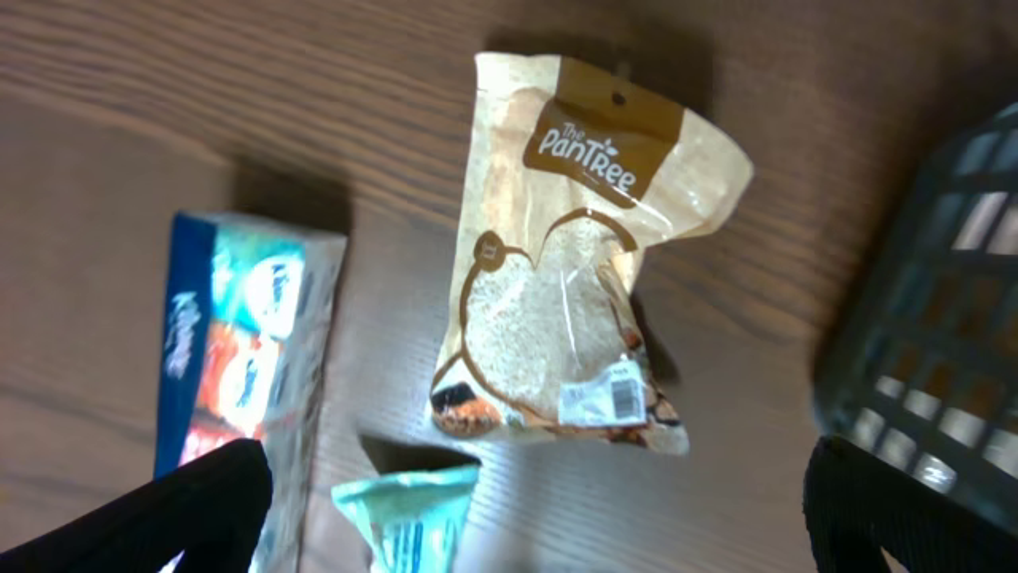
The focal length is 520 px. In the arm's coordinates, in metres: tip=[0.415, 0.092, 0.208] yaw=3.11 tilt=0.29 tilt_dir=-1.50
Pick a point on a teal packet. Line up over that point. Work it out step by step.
Teal packet: at (404, 508)
Spot straight below the gripper: (522, 289)
Gap right in the image ~ -0.068 m
Gap up in the image ~ -0.131 m
Image right, in the arm's axes = (cos(yaw), sin(yaw)) = (cos(3.11), sin(3.11)) = (-1.000, 0.032)
Image up, in the arm's axes = (-sin(yaw), cos(yaw)) = (-0.032, -1.000)
Move = gap right * image right + gap up * image up = -0.068 * (-1.000, 0.032) + (-0.131) * (-0.032, -1.000) = (0.072, 0.129) m
Goal = tip + move = (0.415, 0.092) + (0.072, 0.129) = (0.487, 0.221) m
Length of the move = sqrt(0.072**2 + 0.129**2) = 0.148 m
Already lined up (within 0.02 m)? 0.148 >= 0.02, so no
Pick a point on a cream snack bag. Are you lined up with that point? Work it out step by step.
Cream snack bag: at (606, 174)
Spot straight below the gripper: (522, 289)
Gap right in the image ~ 0.040 m
Gap up in the image ~ 0.062 m
Image right, in the arm's axes = (cos(yaw), sin(yaw)) = (cos(3.11), sin(3.11)) = (-1.000, 0.032)
Image up, in the arm's axes = (-sin(yaw), cos(yaw)) = (-0.032, -1.000)
Move = gap right * image right + gap up * image up = 0.040 * (-1.000, 0.032) + 0.062 * (-0.032, -1.000) = (-0.042, -0.061) m
Goal = tip + move = (0.415, 0.092) + (-0.042, -0.061) = (0.373, 0.031) m
Length of the move = sqrt((-0.042)**2 + (-0.061)**2) = 0.074 m
Lined up (within 0.02 m)? 0.074 >= 0.02, so no
